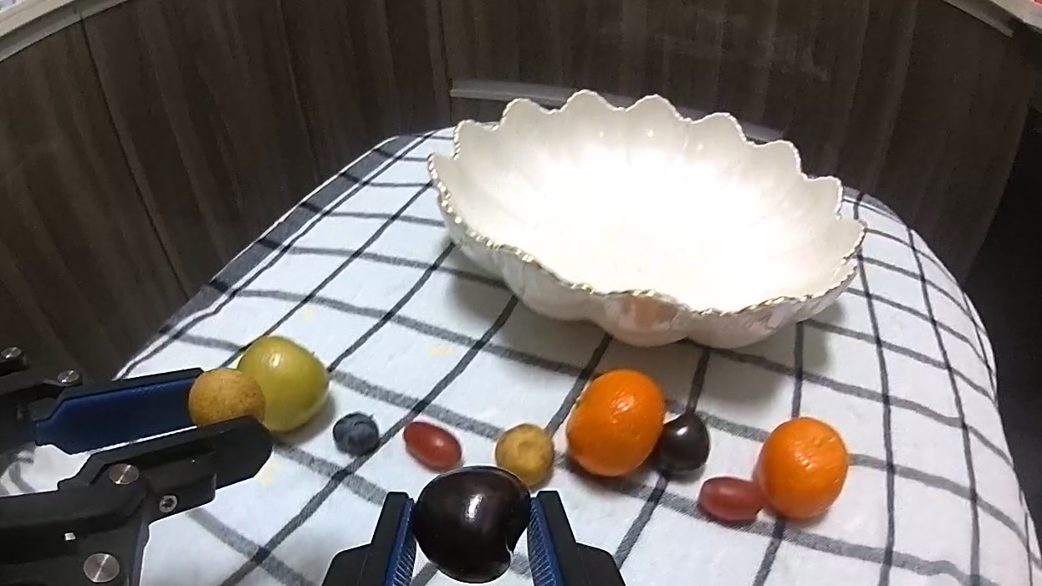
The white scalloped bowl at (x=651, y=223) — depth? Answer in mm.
About 354 millimetres

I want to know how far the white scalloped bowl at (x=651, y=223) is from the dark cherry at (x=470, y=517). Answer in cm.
About 31.5 centimetres

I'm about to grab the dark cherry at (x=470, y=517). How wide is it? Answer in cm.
About 2.4 centimetres

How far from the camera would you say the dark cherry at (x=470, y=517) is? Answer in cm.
About 10.4 centimetres

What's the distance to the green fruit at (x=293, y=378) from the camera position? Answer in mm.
About 225 millimetres

